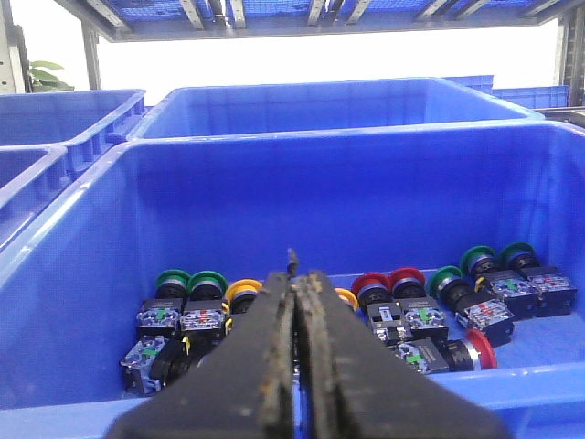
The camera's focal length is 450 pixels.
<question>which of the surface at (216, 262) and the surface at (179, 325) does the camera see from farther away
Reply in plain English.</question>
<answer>Looks like the surface at (216, 262).</answer>
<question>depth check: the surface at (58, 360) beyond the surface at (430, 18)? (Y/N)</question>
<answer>N</answer>
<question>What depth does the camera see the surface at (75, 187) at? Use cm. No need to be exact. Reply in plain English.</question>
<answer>Its depth is about 31 cm.</answer>
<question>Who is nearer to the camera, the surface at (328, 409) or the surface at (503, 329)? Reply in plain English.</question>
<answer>The surface at (328, 409), it seems.</answer>
